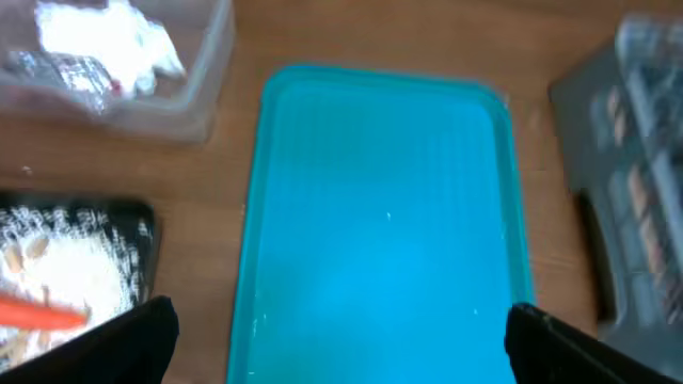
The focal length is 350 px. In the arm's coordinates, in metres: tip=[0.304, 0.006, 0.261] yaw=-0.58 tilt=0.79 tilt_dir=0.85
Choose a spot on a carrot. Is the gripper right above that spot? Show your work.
Carrot: pixel (25, 315)
Going straight down, the gripper lands at: (304, 311)
Offset right in the picture ≈ -0.237 m
Offset up in the picture ≈ -0.006 m
Picture right, in the arm's axes = (cos(yaw), sin(yaw)) = (cos(-0.58), sin(-0.58)) = (0.836, -0.548)
Picture up, in the arm's axes = (-sin(yaw), cos(yaw)) = (0.548, 0.836)
Move = offset right * picture right + offset up * picture up = -0.237 * (0.836, -0.548) + (-0.006) * (0.548, 0.836) = (-0.201, 0.125) m
Goal = tip + move = (0.304, 0.006) + (-0.201, 0.125) = (0.103, 0.131) m
Distance to move = sqrt((-0.201)^2 + 0.125^2) = 0.237 m
Lined up (within 0.02 m)? 0.237 >= 0.02, so no
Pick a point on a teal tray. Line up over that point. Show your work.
Teal tray: pixel (385, 276)
Going straight down, the gripper lands at: (304, 311)
Offset right in the picture ≈ 0.082 m
Offset up in the picture ≈ 0.035 m
Picture right, in the arm's axes = (cos(yaw), sin(yaw)) = (cos(-0.58), sin(-0.58)) = (0.836, -0.548)
Picture up, in the arm's axes = (-sin(yaw), cos(yaw)) = (0.548, 0.836)
Move = offset right * picture right + offset up * picture up = 0.082 * (0.836, -0.548) + 0.035 * (0.548, 0.836) = (0.088, -0.016) m
Goal = tip + move = (0.304, 0.006) + (0.088, -0.016) = (0.392, -0.010) m
Distance to move = sqrt(0.088^2 + (-0.016)^2) = 0.089 m
Lined up before moving (within 0.02 m)? 0.089 >= 0.02, so no
